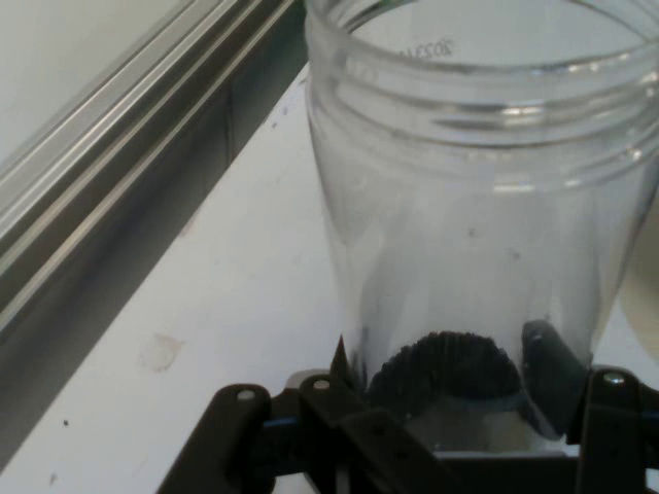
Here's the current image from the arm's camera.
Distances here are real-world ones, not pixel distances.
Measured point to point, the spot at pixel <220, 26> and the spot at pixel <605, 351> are 45.8 centimetres apart.
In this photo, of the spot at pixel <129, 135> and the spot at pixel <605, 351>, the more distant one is the spot at pixel <129, 135>.
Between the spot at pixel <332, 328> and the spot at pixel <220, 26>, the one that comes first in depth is the spot at pixel <332, 328>.
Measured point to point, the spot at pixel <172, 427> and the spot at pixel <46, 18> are 39.2 centimetres apart.
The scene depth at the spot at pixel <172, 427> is 27.5 centimetres.
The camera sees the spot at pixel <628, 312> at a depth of 26.7 centimetres.
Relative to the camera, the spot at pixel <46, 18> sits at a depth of 51.3 centimetres.
